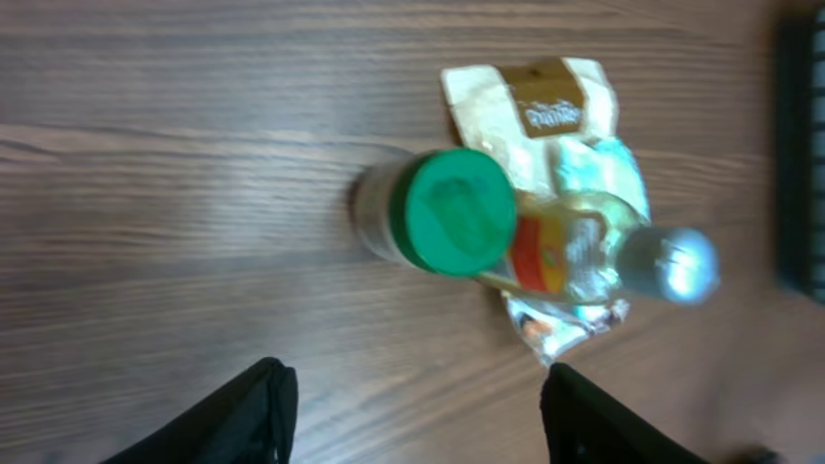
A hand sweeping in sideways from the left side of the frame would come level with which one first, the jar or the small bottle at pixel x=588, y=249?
the jar
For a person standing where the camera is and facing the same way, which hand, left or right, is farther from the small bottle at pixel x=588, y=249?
left
